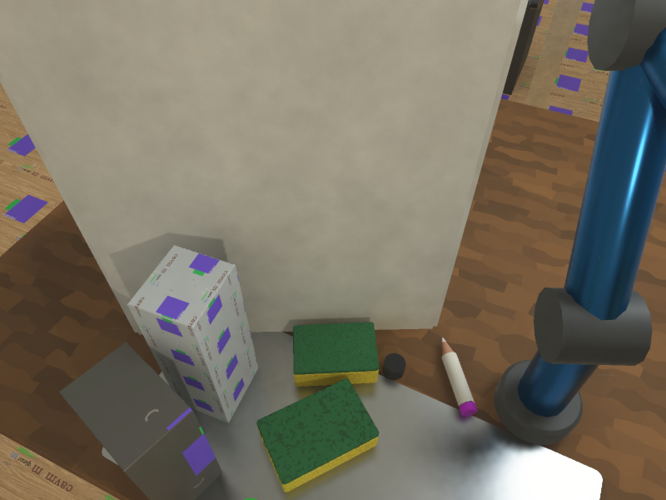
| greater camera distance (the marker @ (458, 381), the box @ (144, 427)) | The marker. |
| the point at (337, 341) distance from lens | 63.0 cm. |
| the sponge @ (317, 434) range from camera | 56.1 cm. |
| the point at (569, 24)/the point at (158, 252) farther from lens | The point at (569, 24). |
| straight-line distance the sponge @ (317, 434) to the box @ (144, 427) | 19.4 cm. |
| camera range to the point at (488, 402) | 62.0 cm. |
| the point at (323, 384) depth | 62.9 cm. |
